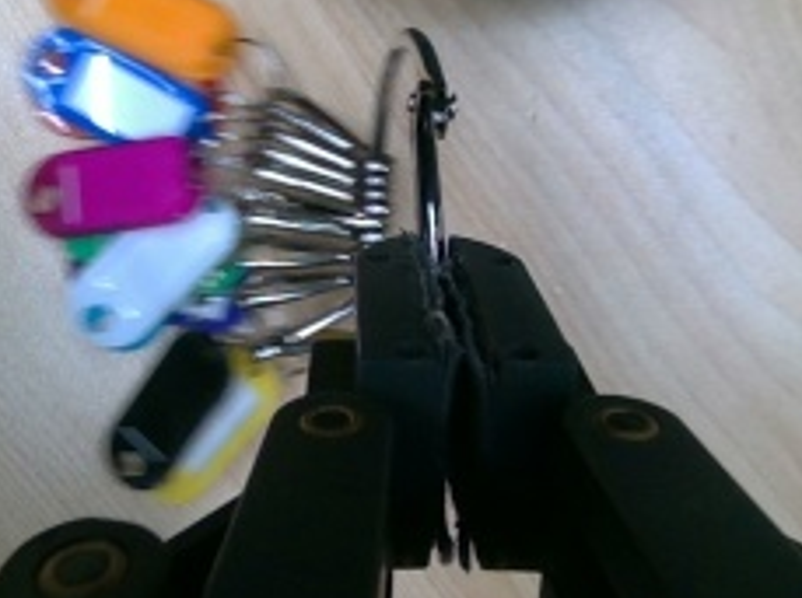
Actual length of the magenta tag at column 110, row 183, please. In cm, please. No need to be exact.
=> Around 5 centimetres long.
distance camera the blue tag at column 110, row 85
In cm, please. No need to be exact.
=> Maybe 19 centimetres.
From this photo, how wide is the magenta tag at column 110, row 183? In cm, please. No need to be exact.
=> Around 2 centimetres across.
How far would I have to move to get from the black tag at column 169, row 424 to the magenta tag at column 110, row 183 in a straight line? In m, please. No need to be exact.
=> They're about 0.07 metres apart.
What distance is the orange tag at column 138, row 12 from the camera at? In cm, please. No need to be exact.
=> Depth: 18 centimetres.
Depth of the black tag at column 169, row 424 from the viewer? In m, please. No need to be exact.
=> It's 0.20 metres away.
